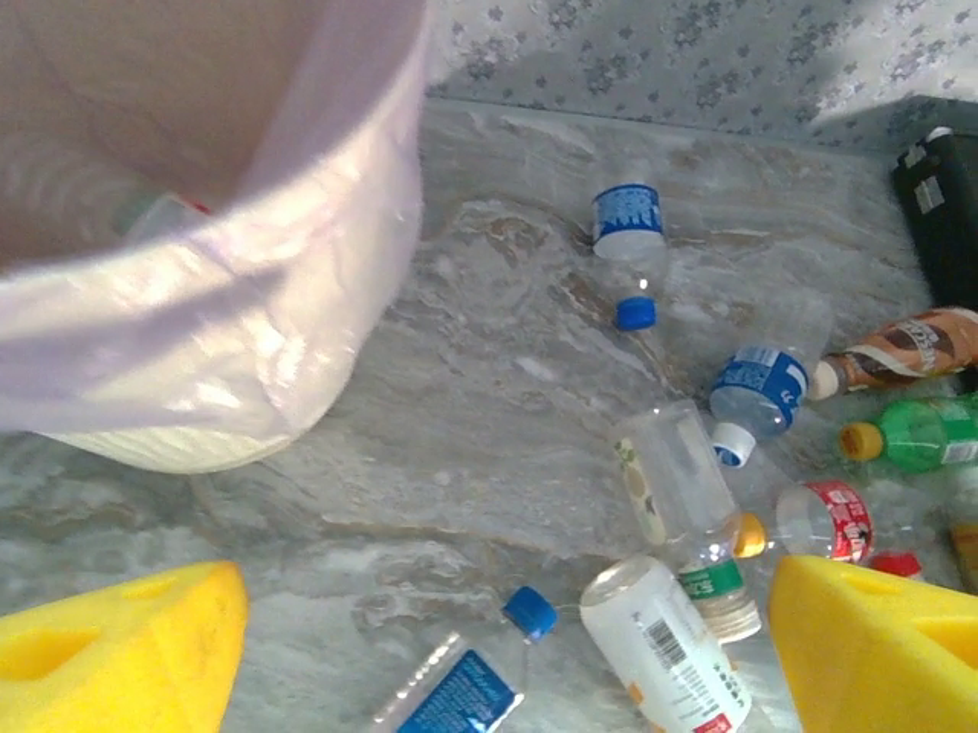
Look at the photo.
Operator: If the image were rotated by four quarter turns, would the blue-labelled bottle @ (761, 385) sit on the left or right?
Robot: Right.
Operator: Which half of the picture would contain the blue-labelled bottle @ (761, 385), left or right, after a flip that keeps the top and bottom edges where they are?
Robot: Left.
